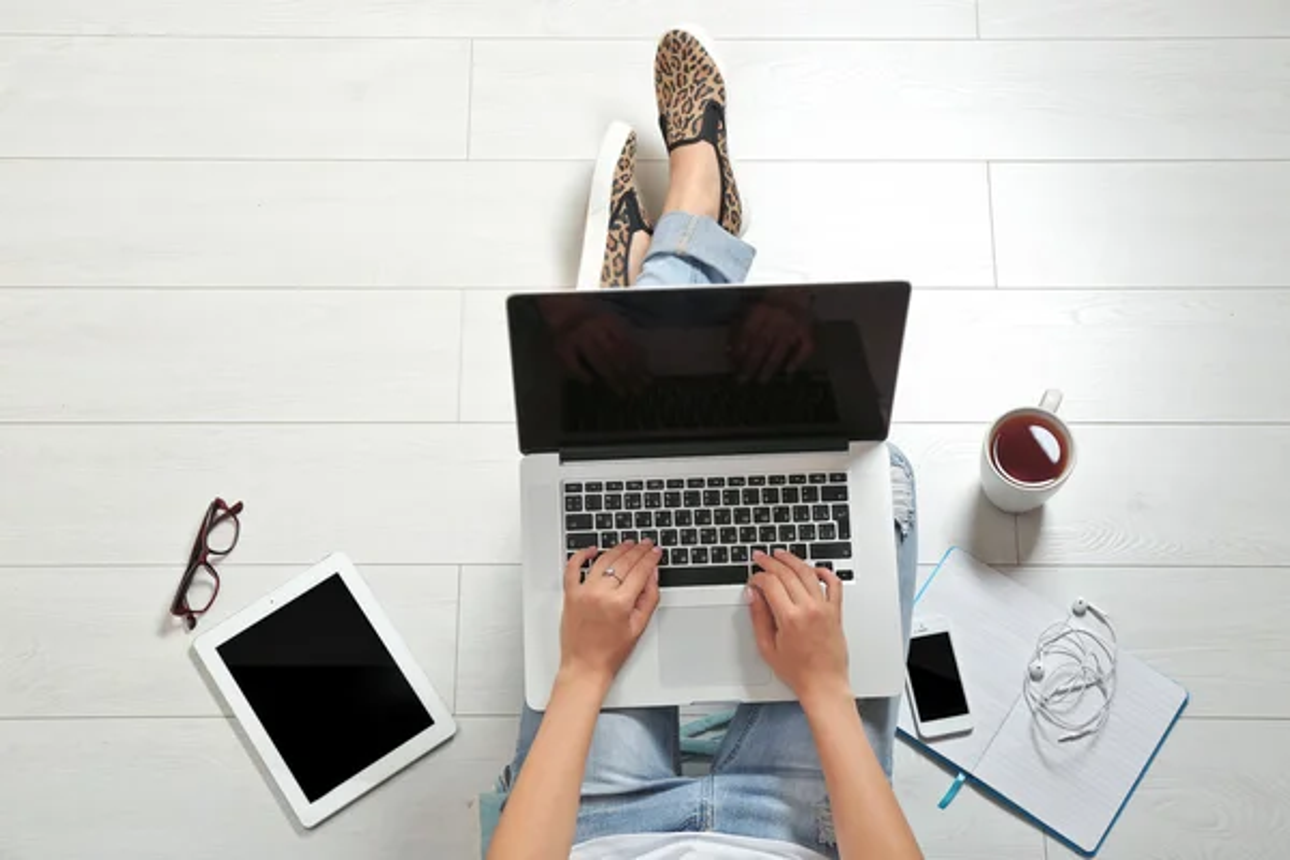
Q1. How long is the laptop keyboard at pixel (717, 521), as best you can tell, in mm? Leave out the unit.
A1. 266

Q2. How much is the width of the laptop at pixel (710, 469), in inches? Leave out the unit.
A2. 14.9

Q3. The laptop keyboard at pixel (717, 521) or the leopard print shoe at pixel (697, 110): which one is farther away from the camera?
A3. leopard print shoe

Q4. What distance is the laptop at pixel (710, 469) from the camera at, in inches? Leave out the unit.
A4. 58.6

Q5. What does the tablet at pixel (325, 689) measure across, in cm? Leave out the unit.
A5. 19.4

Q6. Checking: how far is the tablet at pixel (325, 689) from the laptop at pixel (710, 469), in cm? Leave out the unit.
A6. 52.4

